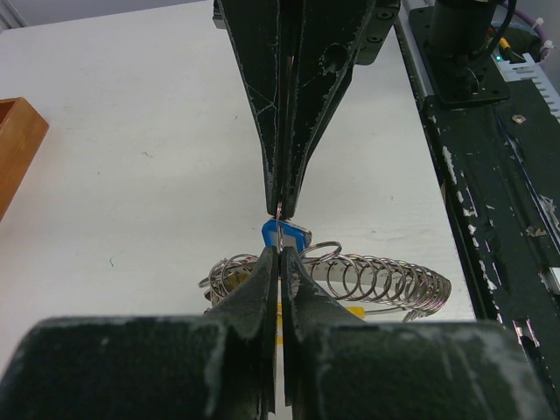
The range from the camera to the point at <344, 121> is 37.5 cm.
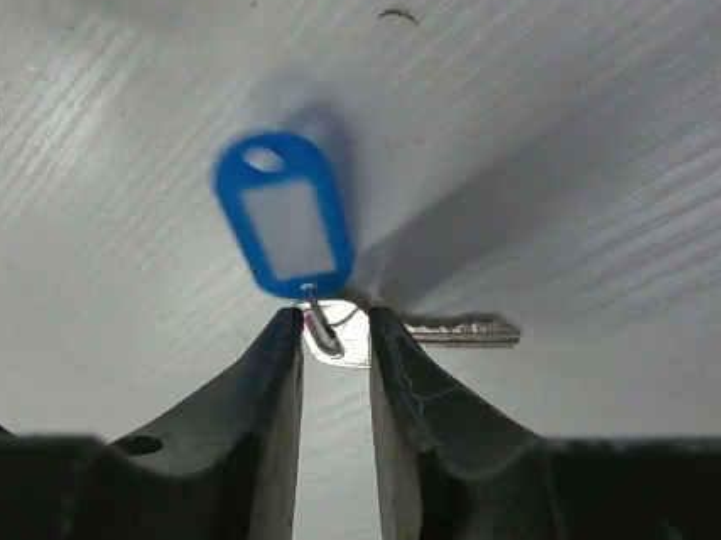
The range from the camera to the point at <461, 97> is 11.3 cm.
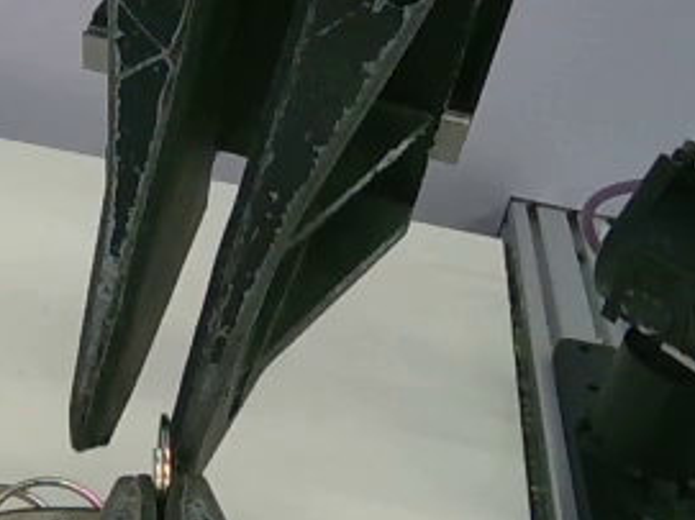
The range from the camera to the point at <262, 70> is 18.5 cm.
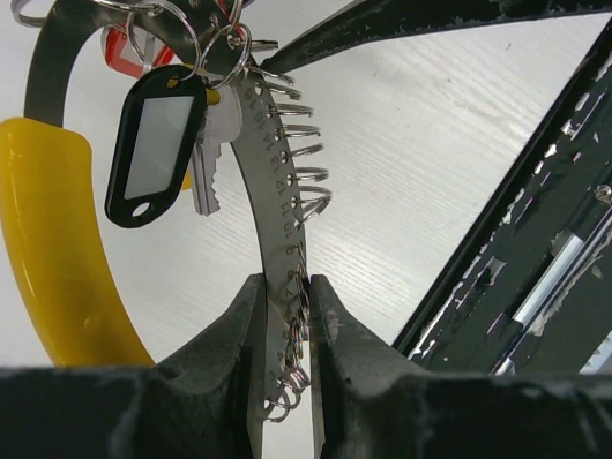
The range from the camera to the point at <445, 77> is 27.2 cm.
